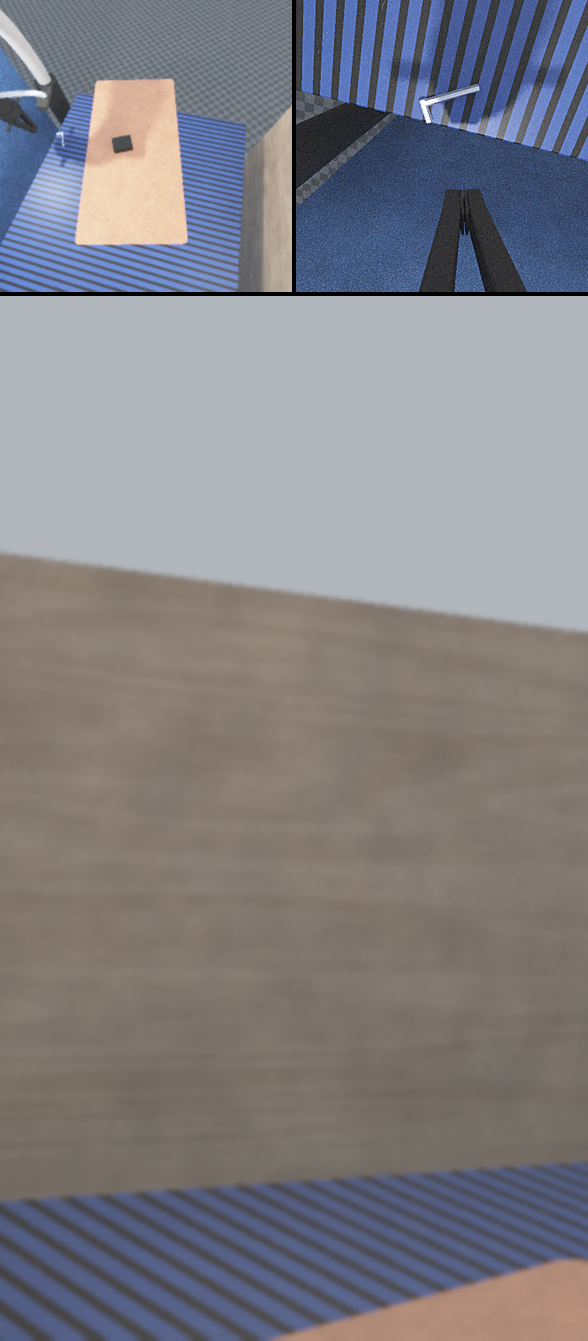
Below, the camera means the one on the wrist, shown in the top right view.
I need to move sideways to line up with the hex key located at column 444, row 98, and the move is 0.5 inches to the left.
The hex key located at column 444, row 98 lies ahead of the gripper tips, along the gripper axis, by 3.8 inches.
